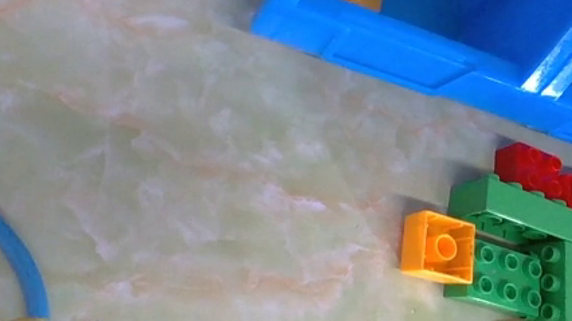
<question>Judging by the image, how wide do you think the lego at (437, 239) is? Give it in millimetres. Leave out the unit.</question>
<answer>37</answer>
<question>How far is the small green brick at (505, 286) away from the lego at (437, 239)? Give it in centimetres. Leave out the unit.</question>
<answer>4.5</answer>
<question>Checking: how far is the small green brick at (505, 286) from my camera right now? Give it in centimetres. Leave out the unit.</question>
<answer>27.6</answer>
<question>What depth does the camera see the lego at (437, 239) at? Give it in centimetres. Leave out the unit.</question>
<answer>27.3</answer>
